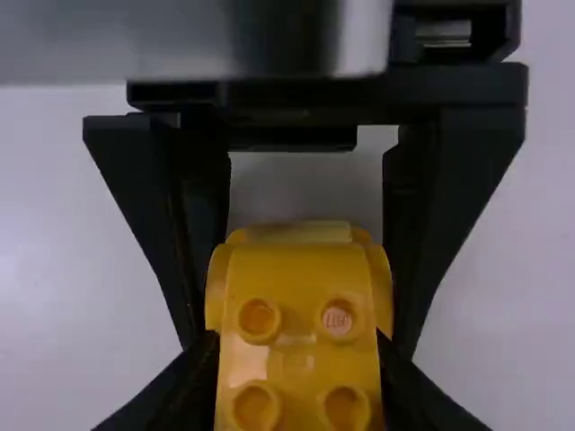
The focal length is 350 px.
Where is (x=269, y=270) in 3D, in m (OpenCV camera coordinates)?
(-0.004, 0.012, 0.080)

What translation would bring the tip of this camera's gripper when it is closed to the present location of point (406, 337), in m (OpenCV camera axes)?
(0.032, -0.002, 0.002)

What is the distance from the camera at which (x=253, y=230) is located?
104mm

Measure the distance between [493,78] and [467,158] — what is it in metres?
0.016

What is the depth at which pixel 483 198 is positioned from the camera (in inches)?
3.09

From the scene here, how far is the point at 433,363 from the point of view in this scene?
0.120 metres

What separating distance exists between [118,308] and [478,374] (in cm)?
13.2

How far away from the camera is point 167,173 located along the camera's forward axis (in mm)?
85

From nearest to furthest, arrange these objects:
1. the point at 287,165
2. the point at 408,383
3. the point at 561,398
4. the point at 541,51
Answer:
the point at 408,383 < the point at 561,398 < the point at 287,165 < the point at 541,51

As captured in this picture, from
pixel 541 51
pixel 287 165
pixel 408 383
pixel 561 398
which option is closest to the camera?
pixel 408 383

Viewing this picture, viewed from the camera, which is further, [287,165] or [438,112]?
[287,165]

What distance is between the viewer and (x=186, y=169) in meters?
0.093

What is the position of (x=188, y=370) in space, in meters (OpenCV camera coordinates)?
(-0.020, 0.030, 0.070)

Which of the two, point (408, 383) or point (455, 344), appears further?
point (455, 344)

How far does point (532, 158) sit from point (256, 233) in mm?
134

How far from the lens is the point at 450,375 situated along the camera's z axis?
11.8 cm

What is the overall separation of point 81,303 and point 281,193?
9.1 centimetres

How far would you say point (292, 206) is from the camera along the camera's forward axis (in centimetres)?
15.1

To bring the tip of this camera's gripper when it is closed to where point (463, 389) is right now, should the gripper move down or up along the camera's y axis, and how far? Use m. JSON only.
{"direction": "down", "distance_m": 0.021}

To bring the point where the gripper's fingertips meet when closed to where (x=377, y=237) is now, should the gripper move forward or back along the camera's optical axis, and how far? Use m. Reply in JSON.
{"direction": "forward", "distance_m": 0.049}

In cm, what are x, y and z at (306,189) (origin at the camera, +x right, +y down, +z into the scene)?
(0.8, -1.3, 15.5)

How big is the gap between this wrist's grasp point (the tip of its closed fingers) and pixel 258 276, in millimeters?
28

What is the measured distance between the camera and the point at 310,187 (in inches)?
6.12

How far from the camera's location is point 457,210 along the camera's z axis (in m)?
0.081

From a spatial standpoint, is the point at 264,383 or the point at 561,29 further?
the point at 561,29

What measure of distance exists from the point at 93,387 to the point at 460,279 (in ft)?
0.453

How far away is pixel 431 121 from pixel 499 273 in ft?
0.280
